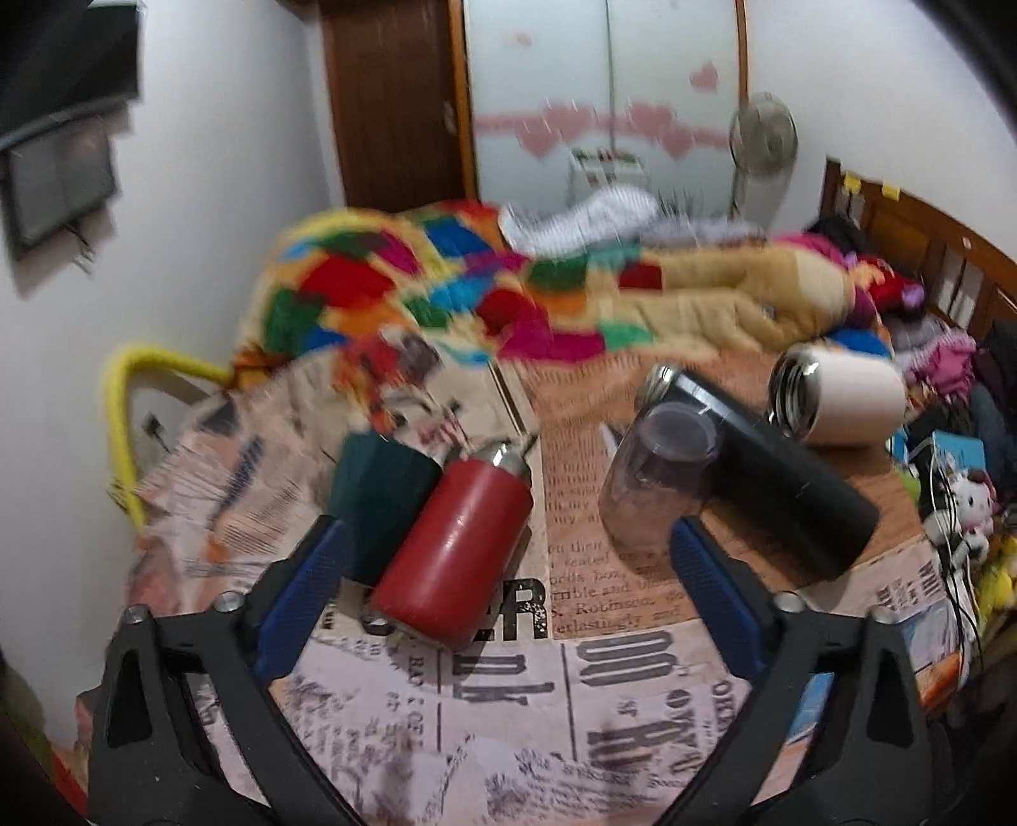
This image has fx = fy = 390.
- I'm curious how wide the red flask is.
(a) 34 mm (b) 58 mm (c) 99 mm (d) 169 mm
- b
- Can you tell how far the red flask is from the camera?
(a) 104 mm (b) 186 mm
- b
